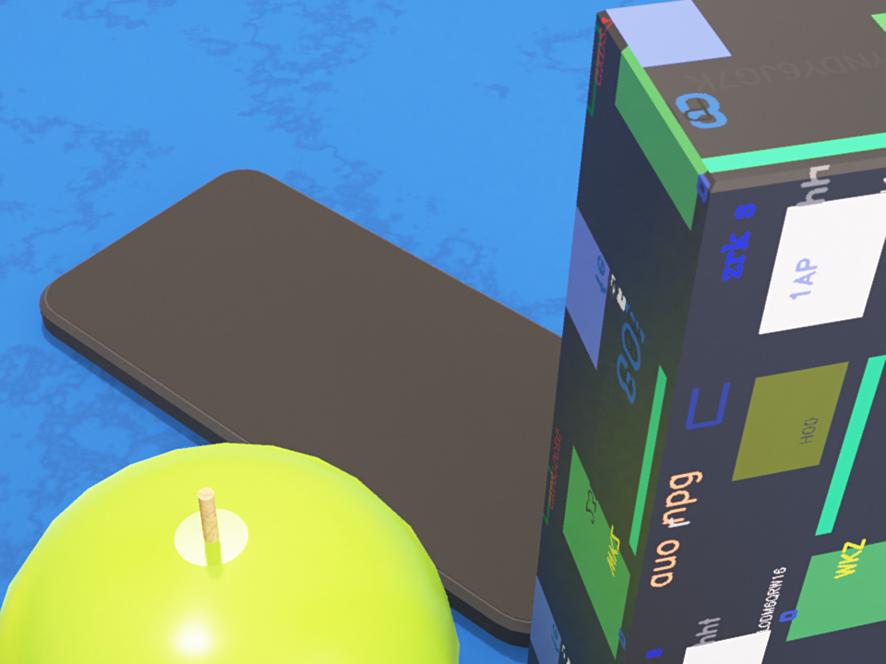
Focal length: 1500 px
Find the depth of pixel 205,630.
22.2 cm
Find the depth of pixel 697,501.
19.4 cm
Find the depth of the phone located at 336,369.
35.3 cm
